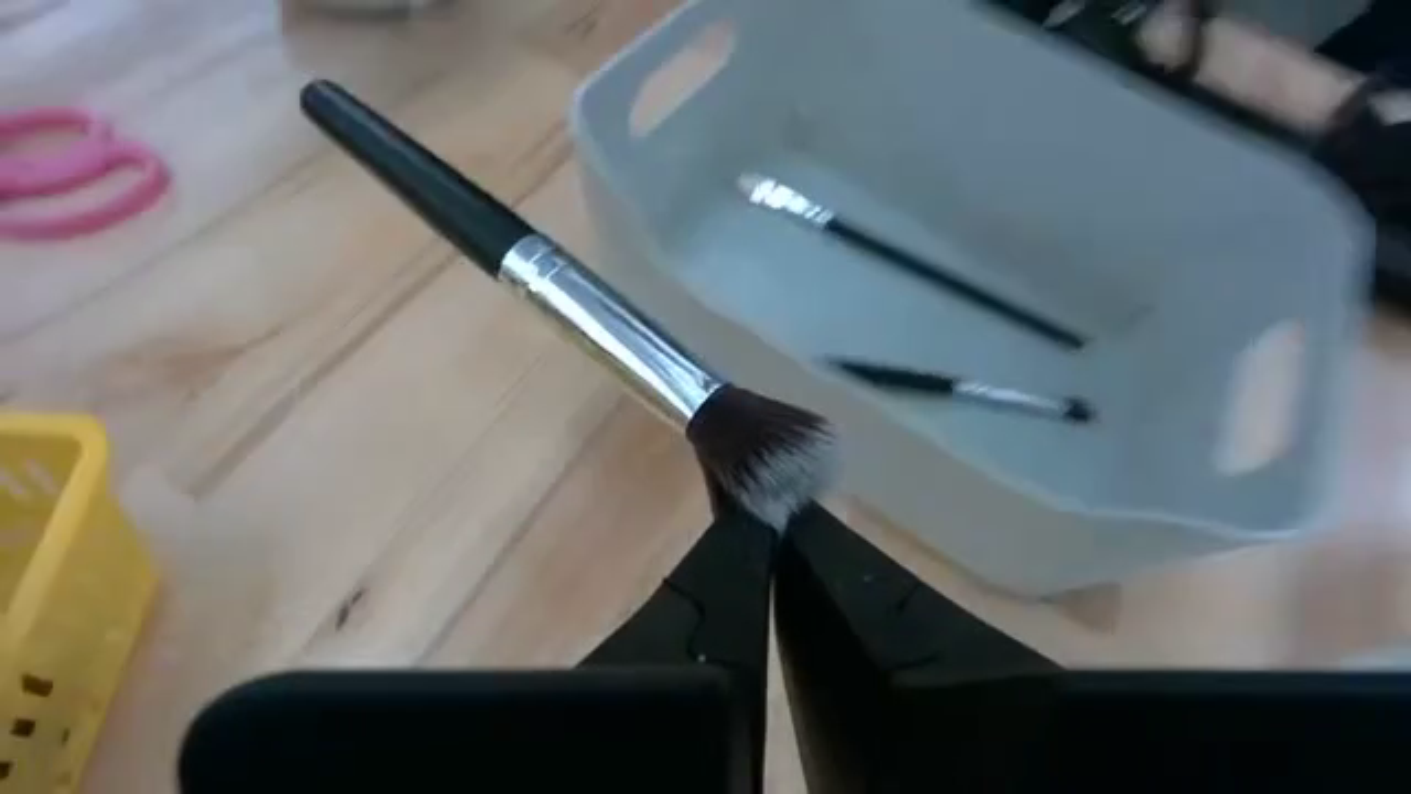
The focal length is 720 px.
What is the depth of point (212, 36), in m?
0.28
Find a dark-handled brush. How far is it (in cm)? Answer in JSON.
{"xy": [894, 378], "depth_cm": 24.7}
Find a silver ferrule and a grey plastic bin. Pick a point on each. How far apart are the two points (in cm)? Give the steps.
Silver ferrule: at (766, 190), depth: about 28.2 cm
Grey plastic bin: at (982, 142), depth: about 25.5 cm
Gap across the image: about 7.6 cm
Depth gap = 28.2 - 25.5 = 2.7 cm
Total distance = sqrt(gap across the image^2 + depth gap^2) = sqrt(7.6^2 + 2.7^2) = 8.1 cm
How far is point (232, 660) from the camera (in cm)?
17.6
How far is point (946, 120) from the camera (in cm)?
25.6
